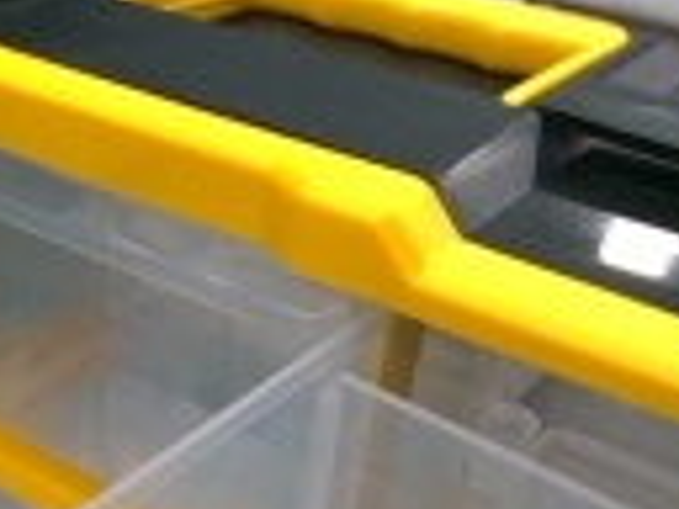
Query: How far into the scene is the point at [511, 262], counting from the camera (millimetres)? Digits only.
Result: 197
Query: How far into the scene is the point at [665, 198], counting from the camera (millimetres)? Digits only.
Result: 231
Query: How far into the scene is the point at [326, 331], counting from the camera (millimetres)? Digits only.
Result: 202
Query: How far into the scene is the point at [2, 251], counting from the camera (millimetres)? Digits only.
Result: 257
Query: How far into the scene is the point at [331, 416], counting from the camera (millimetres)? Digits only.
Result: 191
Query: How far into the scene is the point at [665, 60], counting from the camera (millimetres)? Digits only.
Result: 292
